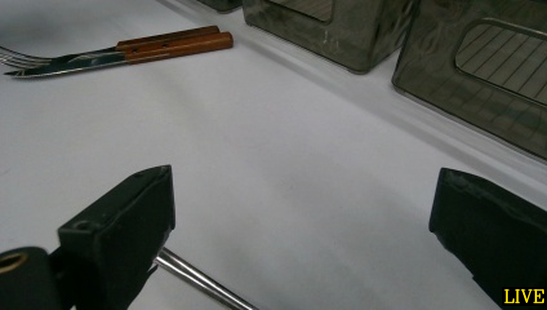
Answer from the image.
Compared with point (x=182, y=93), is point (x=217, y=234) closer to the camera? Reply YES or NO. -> YES.
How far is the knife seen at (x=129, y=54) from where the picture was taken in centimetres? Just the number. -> 24.9
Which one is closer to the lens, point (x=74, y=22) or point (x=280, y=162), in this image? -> point (x=280, y=162)
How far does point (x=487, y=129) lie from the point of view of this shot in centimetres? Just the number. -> 17.2
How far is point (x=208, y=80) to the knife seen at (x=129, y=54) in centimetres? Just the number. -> 8.3
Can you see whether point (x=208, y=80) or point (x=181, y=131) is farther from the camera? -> point (x=208, y=80)
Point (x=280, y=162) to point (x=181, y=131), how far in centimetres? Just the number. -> 7.5
